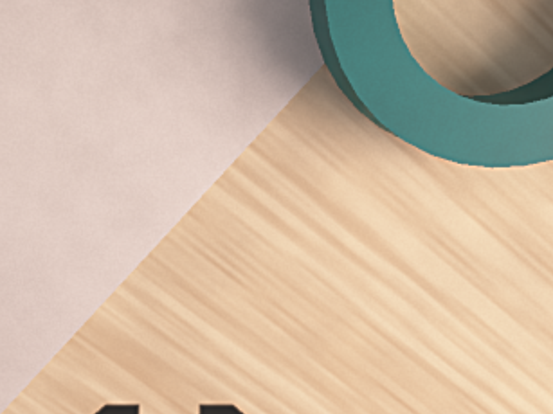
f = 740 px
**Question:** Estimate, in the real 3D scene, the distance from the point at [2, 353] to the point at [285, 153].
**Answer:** about 12.5cm

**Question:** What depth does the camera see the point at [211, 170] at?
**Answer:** about 25.3cm

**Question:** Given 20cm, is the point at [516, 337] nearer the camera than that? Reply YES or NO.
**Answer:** NO

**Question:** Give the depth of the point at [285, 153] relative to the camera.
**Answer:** about 25.8cm

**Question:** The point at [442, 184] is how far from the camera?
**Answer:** about 26.9cm

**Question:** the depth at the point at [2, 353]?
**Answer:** about 25.9cm

